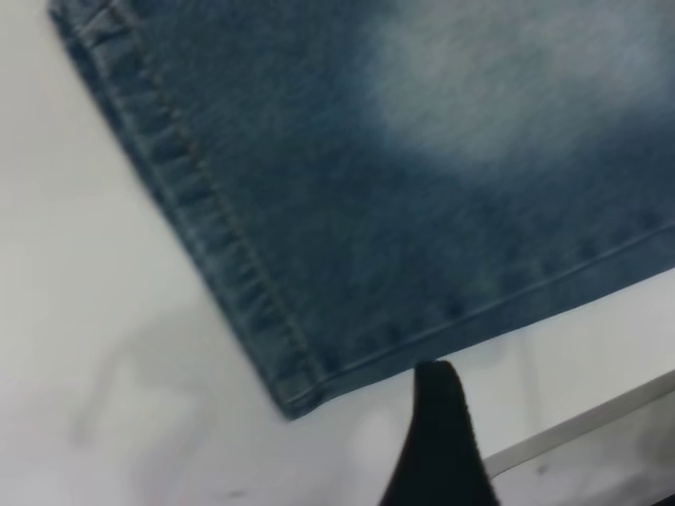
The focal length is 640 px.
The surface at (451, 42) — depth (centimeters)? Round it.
The surface at (451, 42) sits about 24 cm away.
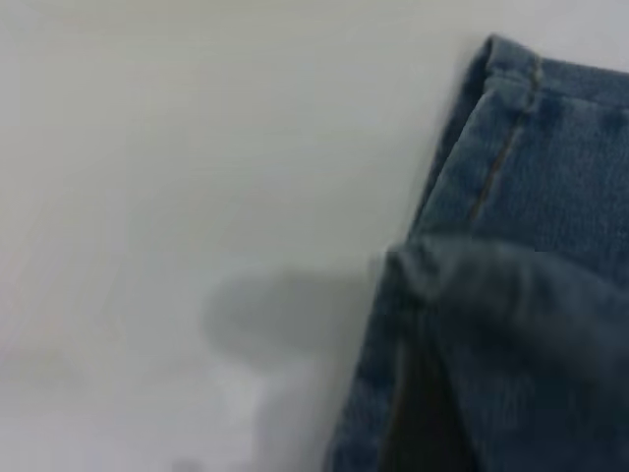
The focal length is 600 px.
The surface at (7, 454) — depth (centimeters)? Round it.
The surface at (7, 454) sits about 18 cm away.
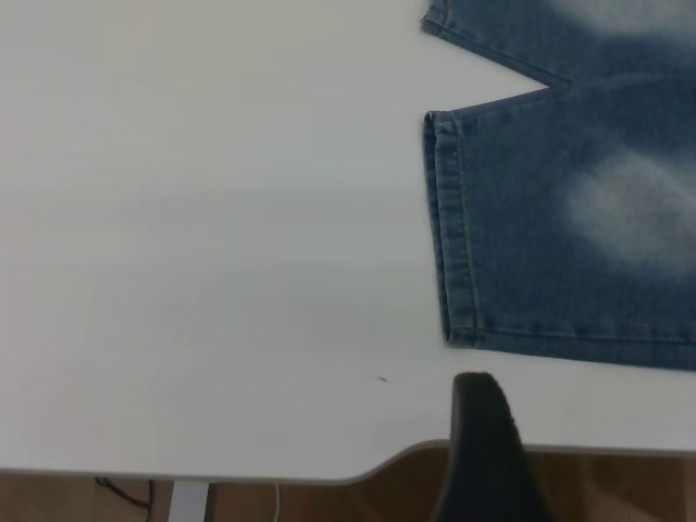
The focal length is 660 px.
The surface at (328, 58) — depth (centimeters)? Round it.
The surface at (328, 58) sits about 59 cm away.
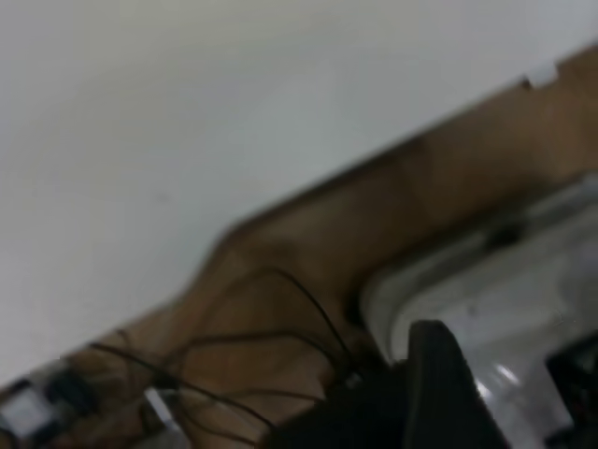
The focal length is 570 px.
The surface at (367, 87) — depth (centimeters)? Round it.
The surface at (367, 87) sits about 36 cm away.
